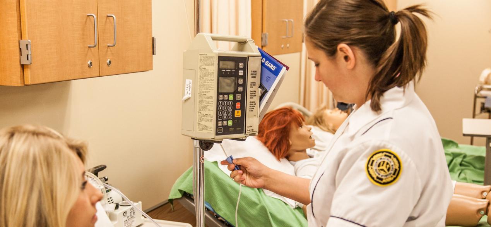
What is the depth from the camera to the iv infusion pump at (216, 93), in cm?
122.8
